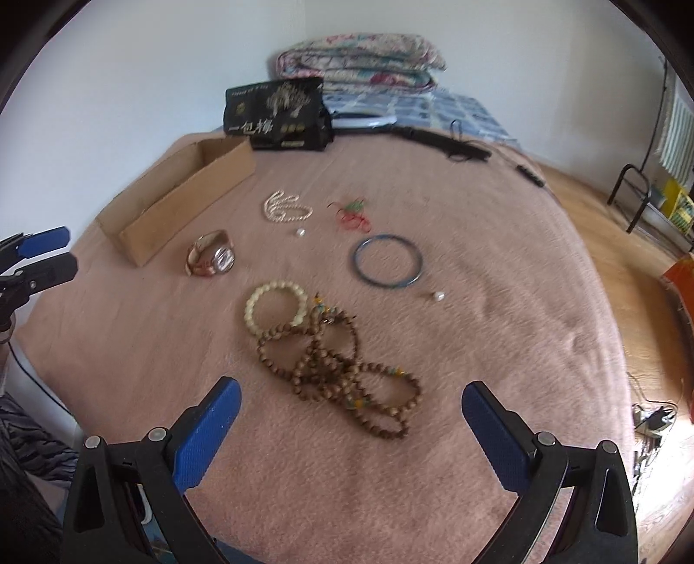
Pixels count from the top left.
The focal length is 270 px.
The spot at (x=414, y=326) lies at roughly 22 cm from the camera.
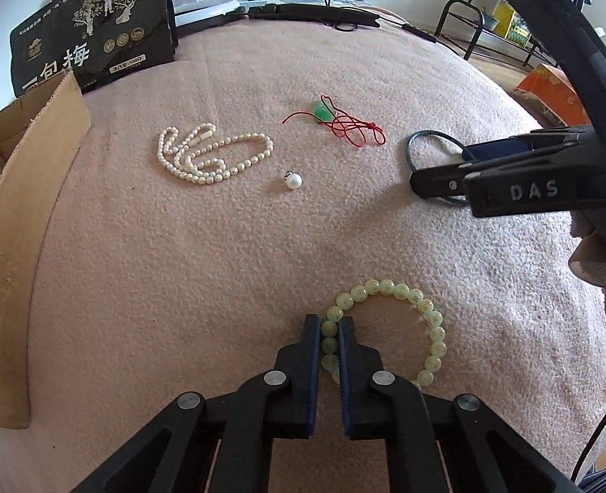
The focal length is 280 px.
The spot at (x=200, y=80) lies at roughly 22 cm from the camera.
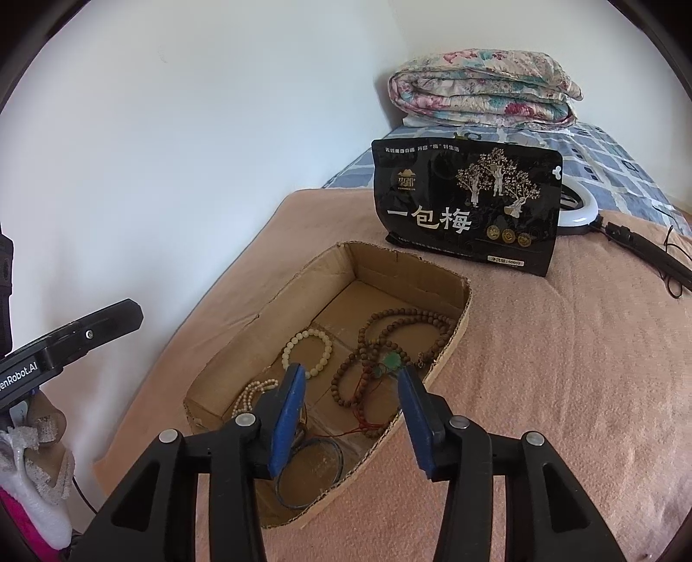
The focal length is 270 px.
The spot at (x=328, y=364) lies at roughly 27 cm from the camera.
